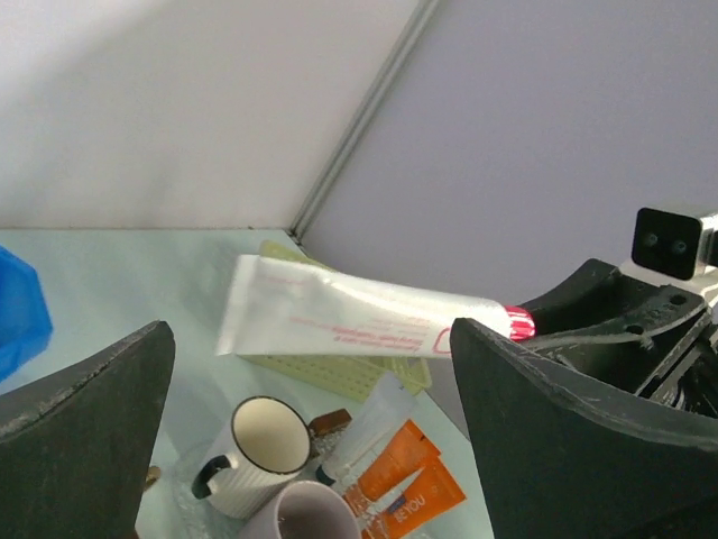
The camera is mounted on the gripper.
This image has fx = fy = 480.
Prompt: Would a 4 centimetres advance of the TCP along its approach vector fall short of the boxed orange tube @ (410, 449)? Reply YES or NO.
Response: YES

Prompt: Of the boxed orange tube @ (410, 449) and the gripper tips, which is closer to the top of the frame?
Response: the gripper tips

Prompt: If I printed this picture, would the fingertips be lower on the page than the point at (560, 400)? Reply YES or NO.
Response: NO

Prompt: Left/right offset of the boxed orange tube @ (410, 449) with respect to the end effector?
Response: right: 9.7 centimetres

